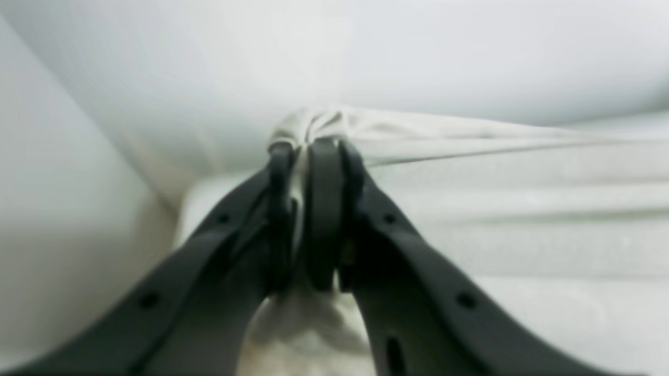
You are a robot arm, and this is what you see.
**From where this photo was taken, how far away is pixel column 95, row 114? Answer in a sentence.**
The distance from the camera to pixel column 95, row 114 is 20.7 inches.

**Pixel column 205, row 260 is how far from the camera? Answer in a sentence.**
As far as I can tell, pixel column 205, row 260 is 2.8 inches from the camera.

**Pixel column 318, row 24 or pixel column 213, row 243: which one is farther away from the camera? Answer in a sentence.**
Of pixel column 318, row 24 and pixel column 213, row 243, the one sitting further away is pixel column 318, row 24.

